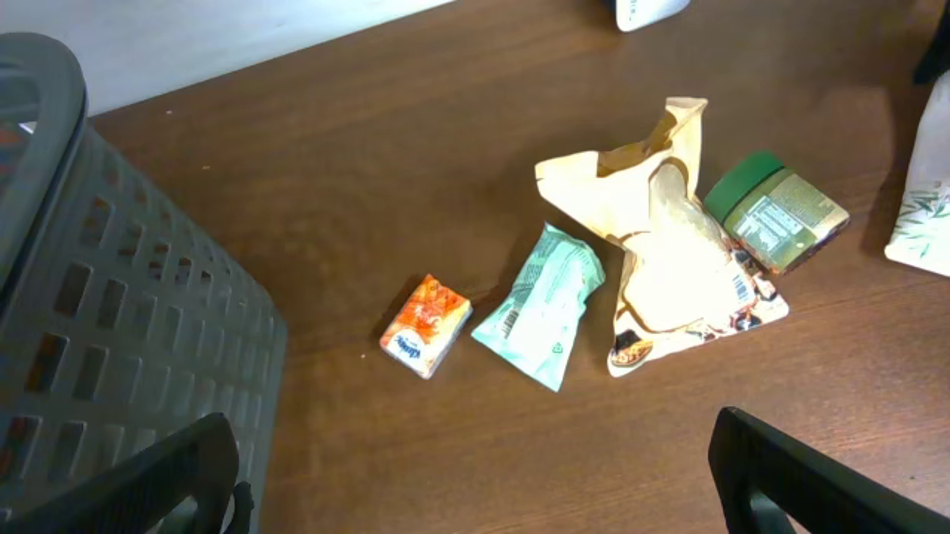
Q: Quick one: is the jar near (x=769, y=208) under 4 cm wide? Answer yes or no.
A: no
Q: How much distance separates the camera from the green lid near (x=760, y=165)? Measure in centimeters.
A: approx. 37.3 cm
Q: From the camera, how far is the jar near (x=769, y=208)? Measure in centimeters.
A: approx. 36.1 cm
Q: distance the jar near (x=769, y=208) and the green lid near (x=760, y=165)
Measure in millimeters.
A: approx. 37 mm
